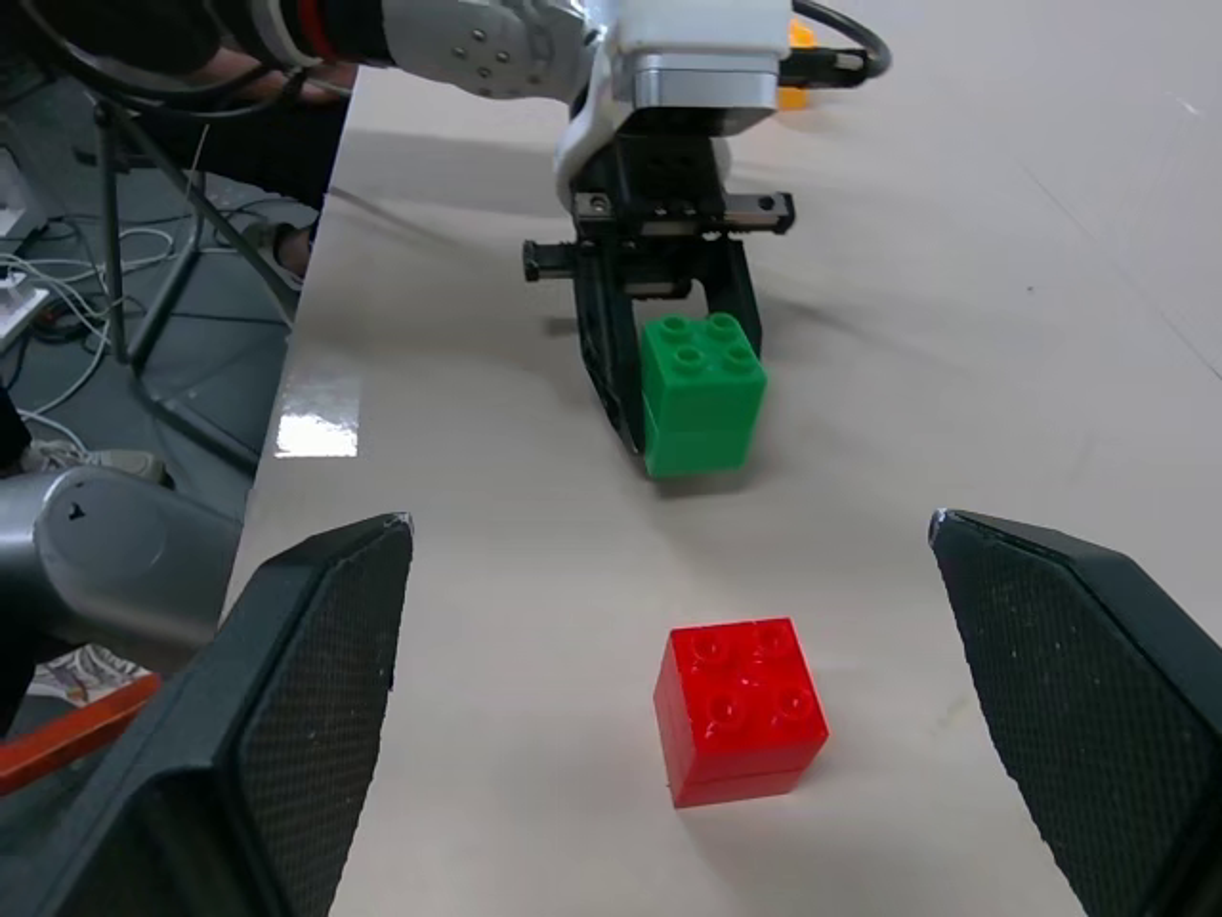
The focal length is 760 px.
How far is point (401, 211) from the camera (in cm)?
35.6
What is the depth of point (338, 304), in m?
0.307
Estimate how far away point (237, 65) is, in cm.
31.1
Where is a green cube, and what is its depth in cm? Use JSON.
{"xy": [701, 373], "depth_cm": 21.9}
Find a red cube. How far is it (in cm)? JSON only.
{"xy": [736, 702], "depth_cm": 16.8}
